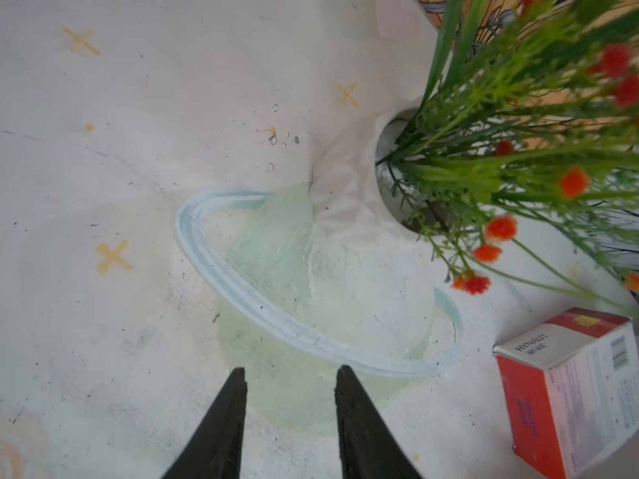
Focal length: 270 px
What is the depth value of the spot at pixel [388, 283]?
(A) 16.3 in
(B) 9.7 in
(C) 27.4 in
B
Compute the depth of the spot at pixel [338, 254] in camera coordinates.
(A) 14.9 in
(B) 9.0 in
B
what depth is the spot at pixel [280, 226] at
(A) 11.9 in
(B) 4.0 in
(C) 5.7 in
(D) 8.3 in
D
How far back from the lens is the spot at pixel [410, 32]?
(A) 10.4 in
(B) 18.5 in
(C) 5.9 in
A
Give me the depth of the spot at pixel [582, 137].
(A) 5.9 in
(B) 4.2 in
B
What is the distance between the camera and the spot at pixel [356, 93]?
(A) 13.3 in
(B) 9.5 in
B
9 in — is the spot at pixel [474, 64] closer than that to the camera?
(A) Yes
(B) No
A
